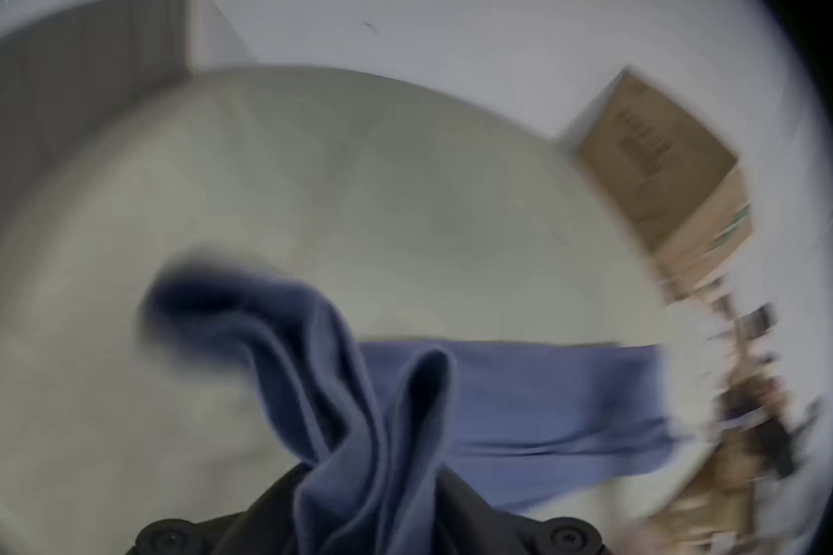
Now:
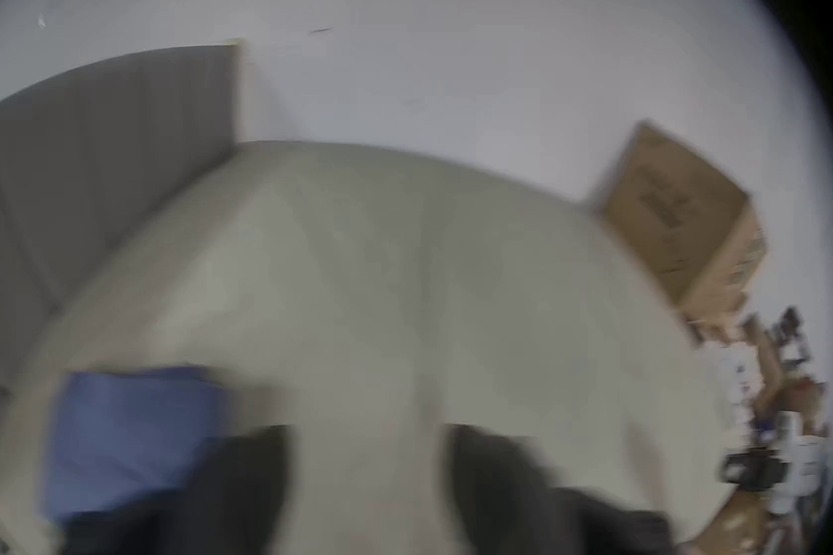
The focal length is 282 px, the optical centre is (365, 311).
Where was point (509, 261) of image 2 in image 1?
[454, 168]
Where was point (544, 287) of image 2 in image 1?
[493, 196]
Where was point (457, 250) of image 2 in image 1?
[391, 150]
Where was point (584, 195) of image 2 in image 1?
[558, 133]
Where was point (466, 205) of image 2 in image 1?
[416, 120]
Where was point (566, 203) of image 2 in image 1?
[535, 138]
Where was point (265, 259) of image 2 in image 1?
[175, 156]
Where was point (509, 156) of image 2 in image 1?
[475, 84]
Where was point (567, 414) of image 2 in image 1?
[506, 324]
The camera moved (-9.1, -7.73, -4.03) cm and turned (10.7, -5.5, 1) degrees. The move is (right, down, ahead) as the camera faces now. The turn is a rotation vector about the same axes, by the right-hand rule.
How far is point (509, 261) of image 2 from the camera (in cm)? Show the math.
Same point in image 1: (454, 168)
Lens distortion: too large to triangulate
Depth by eye ≈ 53.0 cm
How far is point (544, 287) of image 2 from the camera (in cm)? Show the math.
Same point in image 1: (493, 196)
Lens distortion: too large to triangulate
Depth by eye ≈ 49.3 cm
